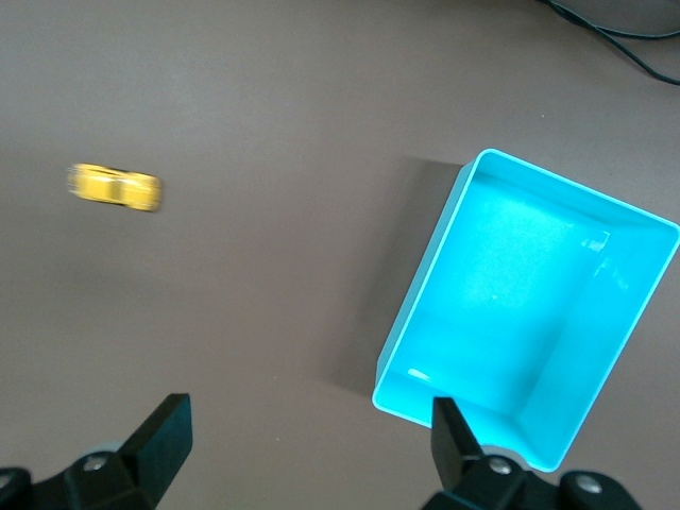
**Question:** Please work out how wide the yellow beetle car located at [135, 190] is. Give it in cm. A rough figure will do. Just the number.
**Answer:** 5

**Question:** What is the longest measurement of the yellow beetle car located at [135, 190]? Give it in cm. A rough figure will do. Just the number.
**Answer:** 13

